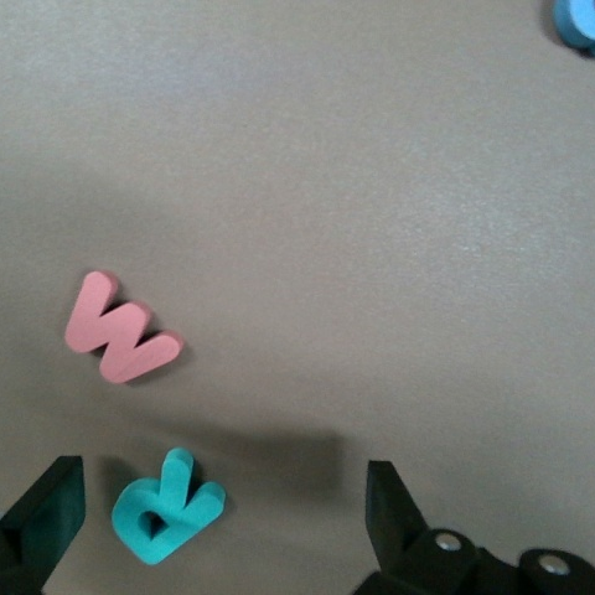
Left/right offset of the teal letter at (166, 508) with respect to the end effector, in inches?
Approximately 0.7 inches to the left.
